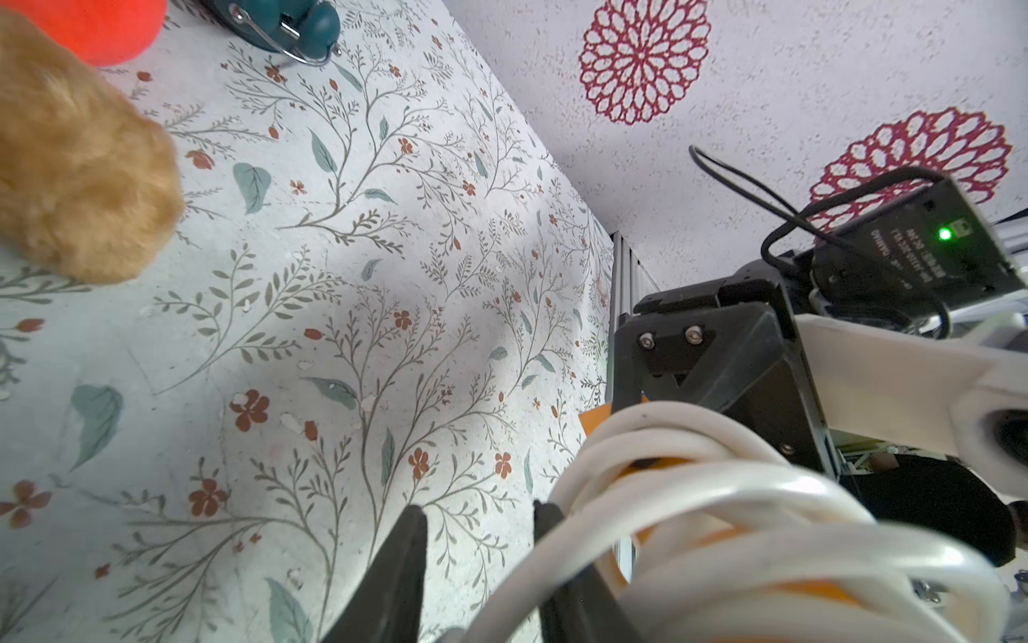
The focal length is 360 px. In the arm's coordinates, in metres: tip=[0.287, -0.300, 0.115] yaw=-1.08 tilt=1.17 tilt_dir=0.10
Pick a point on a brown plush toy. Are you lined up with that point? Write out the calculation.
Brown plush toy: pixel (91, 193)
Where the gripper would land, going straight down: (489, 521)
Offset right in the image ≈ -0.115 m
Offset up in the image ≈ 0.085 m
Image right, in the arm's axes = (cos(yaw), sin(yaw)) = (cos(-1.08), sin(-1.08)) = (0.471, -0.882)
Image up, in the arm's axes = (-sin(yaw), cos(yaw)) = (0.882, 0.471)
Move = offset right · image right + offset up · image up = -0.115 · (0.471, -0.882) + 0.085 · (0.882, 0.471) = (0.021, 0.141) m
Goal = tip + move = (0.287, -0.300) + (0.021, 0.141) = (0.308, -0.159) m
Length of the move = √(0.021² + 0.141²) = 0.143 m
Lined up (within 0.02 m)? 0.143 ≥ 0.02, so no
